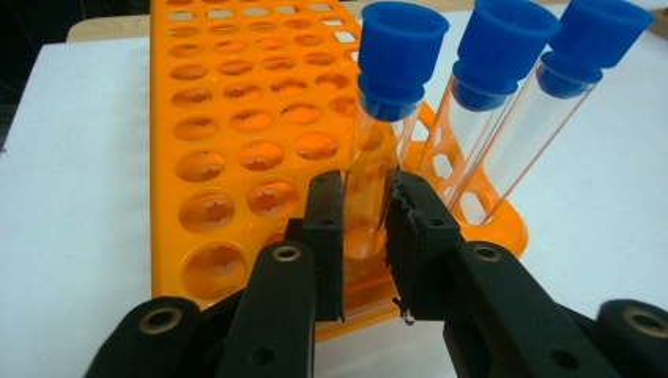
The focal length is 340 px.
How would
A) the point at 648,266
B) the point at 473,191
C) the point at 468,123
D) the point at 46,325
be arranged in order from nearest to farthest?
the point at 468,123, the point at 473,191, the point at 46,325, the point at 648,266

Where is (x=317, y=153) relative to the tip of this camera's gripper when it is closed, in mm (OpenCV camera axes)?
(-16, -22, 27)

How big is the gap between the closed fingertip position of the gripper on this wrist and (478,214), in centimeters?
4.1

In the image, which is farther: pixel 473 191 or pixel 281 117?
pixel 281 117

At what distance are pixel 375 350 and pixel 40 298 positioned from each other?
0.140m

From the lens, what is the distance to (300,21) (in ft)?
0.722

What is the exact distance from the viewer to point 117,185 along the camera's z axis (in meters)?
0.183

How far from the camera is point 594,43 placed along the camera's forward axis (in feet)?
0.240

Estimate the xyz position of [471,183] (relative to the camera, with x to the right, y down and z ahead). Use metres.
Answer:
(0.045, -0.002, 0.112)

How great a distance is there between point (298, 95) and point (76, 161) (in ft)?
0.441

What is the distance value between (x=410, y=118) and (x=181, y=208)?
8.6 cm

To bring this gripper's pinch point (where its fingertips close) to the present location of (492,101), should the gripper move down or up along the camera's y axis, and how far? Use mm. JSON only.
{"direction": "up", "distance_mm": 26}

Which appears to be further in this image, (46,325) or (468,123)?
(46,325)

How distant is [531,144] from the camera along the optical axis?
9.7cm

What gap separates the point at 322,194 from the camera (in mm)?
91

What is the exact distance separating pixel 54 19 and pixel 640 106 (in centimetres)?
142.1

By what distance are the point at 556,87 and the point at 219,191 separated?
0.106 metres

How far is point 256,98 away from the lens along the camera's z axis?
0.162m

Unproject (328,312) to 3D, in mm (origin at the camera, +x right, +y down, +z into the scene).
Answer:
(-1, 29, 82)

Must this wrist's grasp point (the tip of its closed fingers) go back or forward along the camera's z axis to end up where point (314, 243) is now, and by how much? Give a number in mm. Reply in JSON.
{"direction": "back", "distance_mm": 36}

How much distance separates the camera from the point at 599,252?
0.174m

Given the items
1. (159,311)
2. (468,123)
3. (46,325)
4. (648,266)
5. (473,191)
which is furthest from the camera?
(648,266)

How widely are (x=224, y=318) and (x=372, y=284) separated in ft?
0.141

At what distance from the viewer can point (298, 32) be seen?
20.8cm

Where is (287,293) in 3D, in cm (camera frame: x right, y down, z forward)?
(-0.8, 1.8, 6.0)

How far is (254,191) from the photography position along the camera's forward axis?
4.92 inches

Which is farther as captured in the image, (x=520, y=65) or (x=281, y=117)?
(x=281, y=117)
